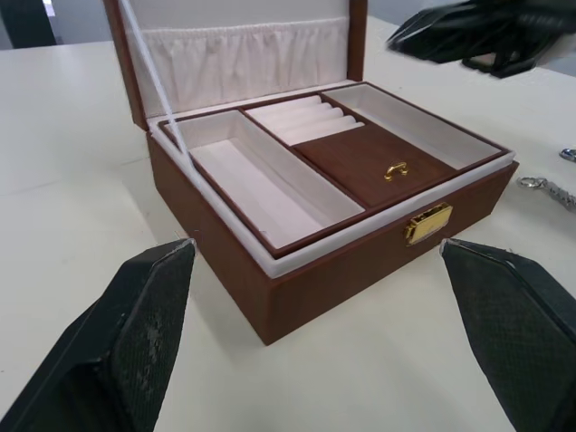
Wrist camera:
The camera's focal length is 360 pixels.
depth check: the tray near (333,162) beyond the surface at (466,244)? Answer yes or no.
Yes

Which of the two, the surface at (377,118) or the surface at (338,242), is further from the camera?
surface at (377,118)

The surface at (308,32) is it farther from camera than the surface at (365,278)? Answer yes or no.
Yes

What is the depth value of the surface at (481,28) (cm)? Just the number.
20.1

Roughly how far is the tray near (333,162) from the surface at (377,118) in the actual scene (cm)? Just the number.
14.7

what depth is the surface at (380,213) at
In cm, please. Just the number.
19.1

